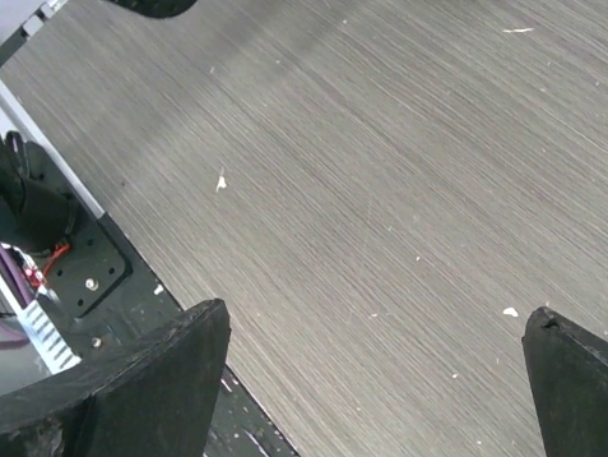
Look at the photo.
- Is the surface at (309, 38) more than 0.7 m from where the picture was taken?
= no
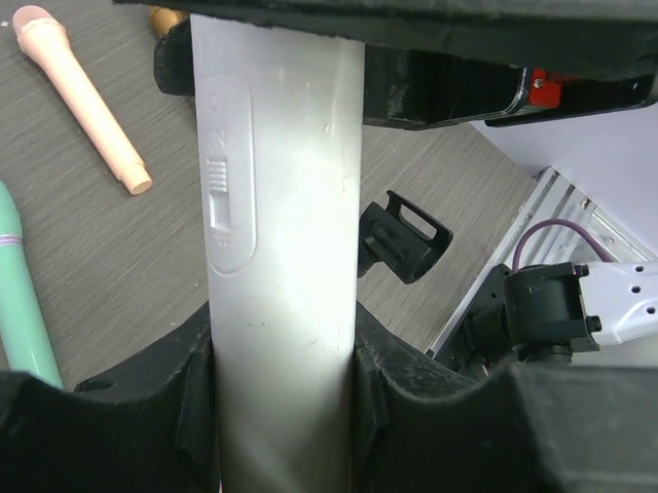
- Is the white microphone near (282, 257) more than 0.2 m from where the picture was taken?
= no
